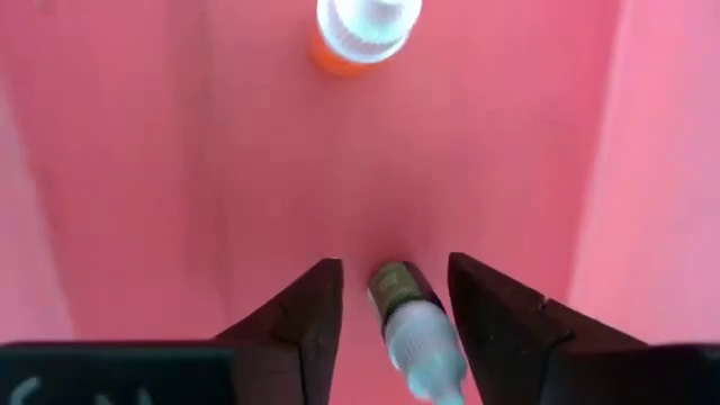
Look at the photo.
Q: Which is further off, the spot at (x=350, y=307) or the spot at (x=240, y=324)?
A: The spot at (x=350, y=307)
Q: Which object, the spot at (x=313, y=381) or the spot at (x=596, y=54), has more distance to the camera?
A: The spot at (x=596, y=54)
Q: Let me know the depth of the spot at (x=401, y=242).
A: Around 0.115 m
Q: Guess how far the spot at (x=37, y=146) is from the lens.
A: Around 0.088 m
Q: need distance the spot at (x=240, y=324) to the spot at (x=261, y=291)
A: Around 0.049 m
Q: Is the spot at (x=261, y=291) nearer than 0.06 m to the camera or not?
A: No
